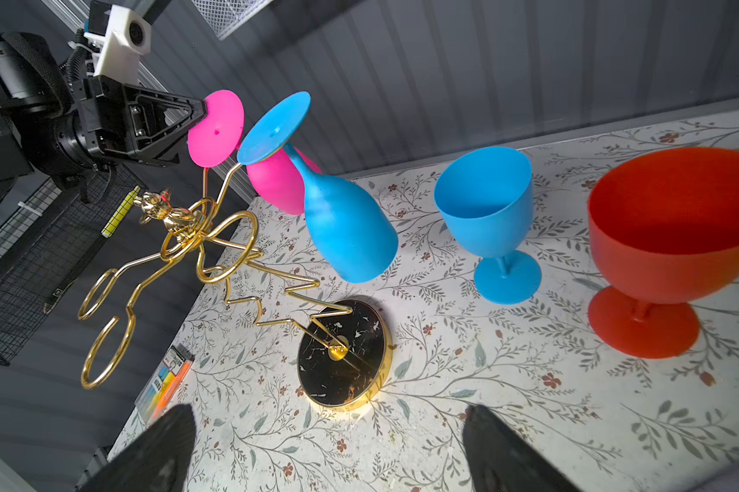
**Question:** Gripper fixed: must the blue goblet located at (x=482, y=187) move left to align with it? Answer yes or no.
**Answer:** Yes

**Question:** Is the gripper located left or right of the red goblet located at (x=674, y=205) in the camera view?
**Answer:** Left

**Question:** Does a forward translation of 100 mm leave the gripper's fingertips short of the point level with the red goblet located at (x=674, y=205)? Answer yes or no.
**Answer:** Yes

